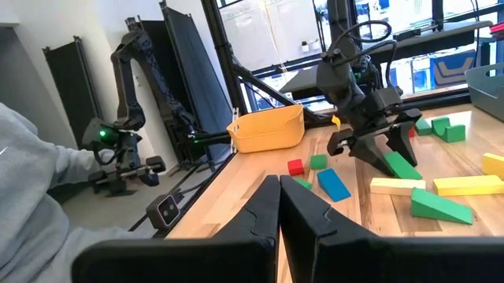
**Question:** Should a centred tool travel towards or away from the right side of the frame to grab the narrow yellow wooden bar block at pixel 386,185?
**Answer:** Towards

**Question:** From the camera's perspective, should a hand pushing the narrow yellow wooden bar block at pixel 386,185 sideways toward the gripper start on its left or right side?
**Answer:** Right

**Question:** To look directly at the green block at pixel 433,207, should a person facing the camera head-on turn left or right?
**Answer:** Left

